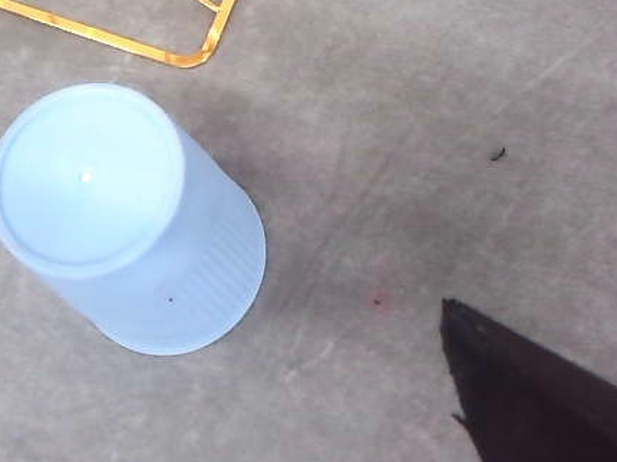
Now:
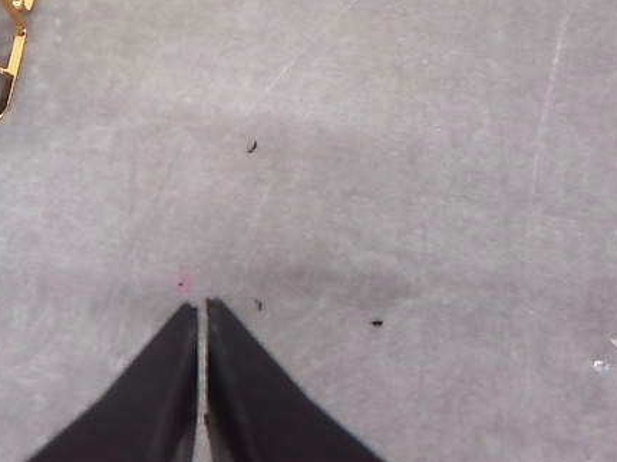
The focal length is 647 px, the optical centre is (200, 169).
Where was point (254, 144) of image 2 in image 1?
[502, 150]
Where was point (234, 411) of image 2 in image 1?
on the gripper
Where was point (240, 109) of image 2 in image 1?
[490, 103]
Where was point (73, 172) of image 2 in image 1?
[273, 141]
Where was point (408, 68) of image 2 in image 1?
out of view
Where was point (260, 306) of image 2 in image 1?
hidden
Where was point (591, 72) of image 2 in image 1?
out of view
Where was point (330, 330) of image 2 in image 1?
hidden
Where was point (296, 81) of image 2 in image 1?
[573, 79]
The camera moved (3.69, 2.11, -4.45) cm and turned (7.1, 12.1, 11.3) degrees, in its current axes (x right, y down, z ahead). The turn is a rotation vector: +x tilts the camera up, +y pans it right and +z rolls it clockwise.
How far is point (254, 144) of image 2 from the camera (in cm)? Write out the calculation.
In image 1: (502, 150)
Lens distortion: small
With the camera's turn undone = (502, 150) rotated by (-7.1, -12.1, -11.3) degrees = (348, 187)
Disparity in x = 348 − 254 = 94 px
Pixels from centre = 348 − 200 = 148 px
Depth = (focal length × move right − pixels from centre × move ahead) ÷ disparity = (647 × 3.69 − 148 × (-4.45)) ÷ 94 = (2387.43 − (-658.6)) ÷ 94 = 3046.03 ÷ 94 = 32.4 cm
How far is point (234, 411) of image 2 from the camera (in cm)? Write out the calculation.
In image 1: it moves with the camera, so can't triangulate
Depth by eye ≈ 8.3 cm
